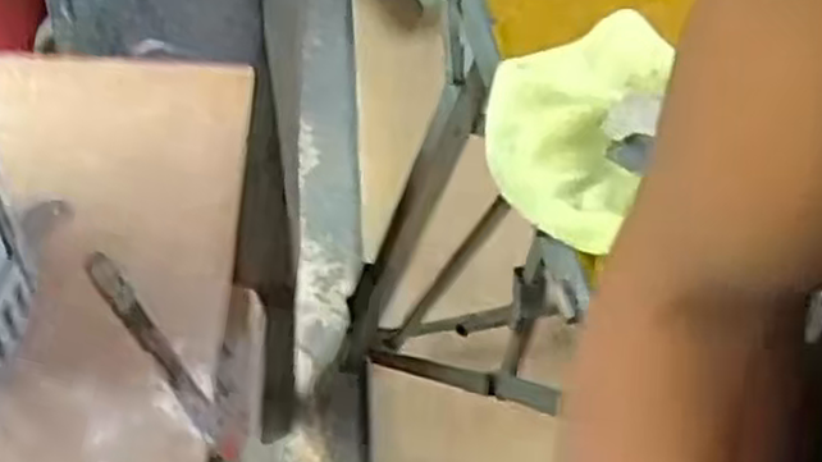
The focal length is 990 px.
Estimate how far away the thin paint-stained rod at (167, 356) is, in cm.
52.3
